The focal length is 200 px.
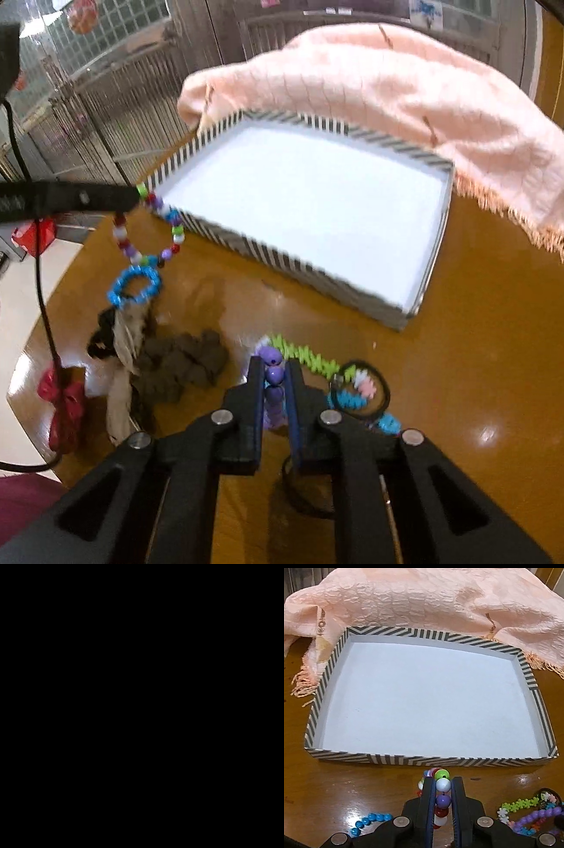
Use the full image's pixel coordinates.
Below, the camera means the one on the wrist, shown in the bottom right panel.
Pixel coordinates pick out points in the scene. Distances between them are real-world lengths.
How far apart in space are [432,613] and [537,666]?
25.4 centimetres

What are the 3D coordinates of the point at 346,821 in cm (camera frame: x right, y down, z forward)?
(-9.2, 12.6, 19.2)

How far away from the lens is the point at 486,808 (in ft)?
0.707

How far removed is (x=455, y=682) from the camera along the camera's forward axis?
32.2 cm

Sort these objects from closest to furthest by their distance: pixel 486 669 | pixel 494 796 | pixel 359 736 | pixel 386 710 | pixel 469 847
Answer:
pixel 469 847 < pixel 494 796 < pixel 359 736 < pixel 386 710 < pixel 486 669

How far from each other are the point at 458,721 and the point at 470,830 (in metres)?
0.217

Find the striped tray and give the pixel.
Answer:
(431, 758)

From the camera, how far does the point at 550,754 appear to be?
247mm

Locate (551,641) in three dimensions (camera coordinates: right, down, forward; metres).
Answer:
(0.294, -0.167, 0.387)

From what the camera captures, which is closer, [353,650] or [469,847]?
[469,847]

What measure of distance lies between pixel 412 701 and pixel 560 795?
0.266 meters

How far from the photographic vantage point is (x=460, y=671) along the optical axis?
1.107 feet

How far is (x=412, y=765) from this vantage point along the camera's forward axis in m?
0.242

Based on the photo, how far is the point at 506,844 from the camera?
5.6cm

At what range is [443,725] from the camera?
0.900 feet

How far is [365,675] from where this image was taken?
1.010ft

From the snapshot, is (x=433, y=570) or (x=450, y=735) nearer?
(x=450, y=735)

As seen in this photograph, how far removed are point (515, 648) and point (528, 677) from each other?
7.0 centimetres
